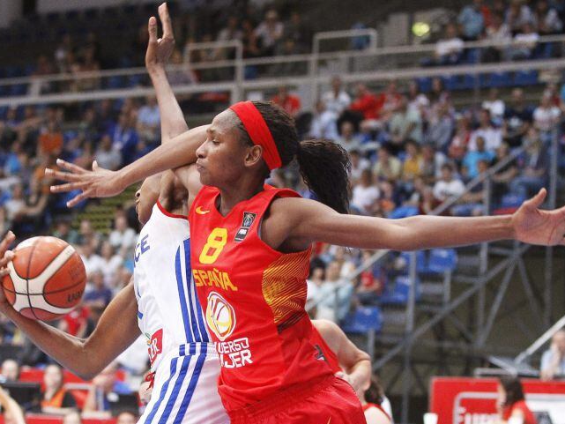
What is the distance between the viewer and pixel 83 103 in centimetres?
2062

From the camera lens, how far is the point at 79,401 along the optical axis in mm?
11439

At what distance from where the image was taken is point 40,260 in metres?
4.33

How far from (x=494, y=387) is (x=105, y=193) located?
22.4 ft

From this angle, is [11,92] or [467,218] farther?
[11,92]

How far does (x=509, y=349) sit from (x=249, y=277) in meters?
10.6

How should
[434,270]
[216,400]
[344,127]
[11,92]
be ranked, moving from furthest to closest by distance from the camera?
[11,92] → [344,127] → [434,270] → [216,400]

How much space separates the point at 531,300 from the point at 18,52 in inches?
663

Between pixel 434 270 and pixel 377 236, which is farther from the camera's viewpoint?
pixel 434 270

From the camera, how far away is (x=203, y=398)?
405cm

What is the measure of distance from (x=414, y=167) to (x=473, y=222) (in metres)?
11.6

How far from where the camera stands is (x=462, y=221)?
132 inches

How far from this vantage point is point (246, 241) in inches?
144

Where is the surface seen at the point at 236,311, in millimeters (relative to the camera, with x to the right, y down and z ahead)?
(-164, 357, 3706)

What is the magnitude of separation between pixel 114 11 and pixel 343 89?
406 inches

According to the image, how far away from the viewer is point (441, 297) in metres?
13.4

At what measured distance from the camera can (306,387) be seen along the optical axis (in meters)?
3.72

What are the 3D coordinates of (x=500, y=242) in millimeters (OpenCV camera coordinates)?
(3003, 425, 14301)

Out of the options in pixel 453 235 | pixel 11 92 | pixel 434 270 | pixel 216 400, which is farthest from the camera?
pixel 11 92

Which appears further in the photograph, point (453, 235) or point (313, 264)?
point (313, 264)

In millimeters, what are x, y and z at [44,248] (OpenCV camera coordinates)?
(-1015, 154, 4412)

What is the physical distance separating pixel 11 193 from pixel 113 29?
24.5 feet

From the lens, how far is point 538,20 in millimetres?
17544
